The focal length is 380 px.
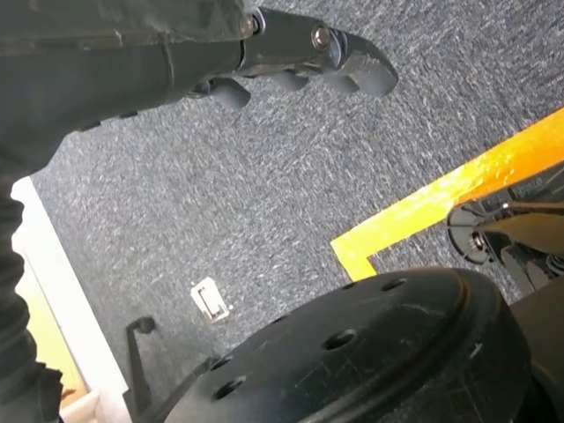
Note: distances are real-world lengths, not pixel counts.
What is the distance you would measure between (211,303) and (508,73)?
0.614m

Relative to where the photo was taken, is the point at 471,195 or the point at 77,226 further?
the point at 77,226

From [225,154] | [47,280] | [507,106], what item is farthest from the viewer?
[47,280]

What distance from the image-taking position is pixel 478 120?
17.44 inches

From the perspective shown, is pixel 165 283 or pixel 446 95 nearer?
pixel 446 95

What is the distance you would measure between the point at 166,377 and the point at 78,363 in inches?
8.17

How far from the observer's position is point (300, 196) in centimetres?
59.3

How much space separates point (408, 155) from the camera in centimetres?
49.4

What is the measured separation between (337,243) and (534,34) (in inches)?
14.02

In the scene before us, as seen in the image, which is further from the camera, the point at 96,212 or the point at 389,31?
the point at 96,212

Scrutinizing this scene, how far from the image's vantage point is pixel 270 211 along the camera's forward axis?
629 millimetres

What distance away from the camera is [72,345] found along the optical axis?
35.50 inches

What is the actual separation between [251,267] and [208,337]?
20.6cm

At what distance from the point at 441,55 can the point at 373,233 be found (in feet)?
0.813

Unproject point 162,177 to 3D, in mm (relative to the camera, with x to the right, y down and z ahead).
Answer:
(-230, -66, 752)

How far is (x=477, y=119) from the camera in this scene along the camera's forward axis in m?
0.443

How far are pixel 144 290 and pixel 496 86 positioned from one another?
765mm

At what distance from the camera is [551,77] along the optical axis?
1.300 ft

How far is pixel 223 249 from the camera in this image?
2.300ft

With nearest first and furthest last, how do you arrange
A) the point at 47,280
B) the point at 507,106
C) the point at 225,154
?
the point at 507,106 < the point at 225,154 < the point at 47,280

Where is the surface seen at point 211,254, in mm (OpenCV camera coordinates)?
(-131, 80, 720)

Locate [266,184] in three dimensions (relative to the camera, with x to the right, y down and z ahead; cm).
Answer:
(-2.4, -4.4, 62.3)

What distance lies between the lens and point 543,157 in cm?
41.3
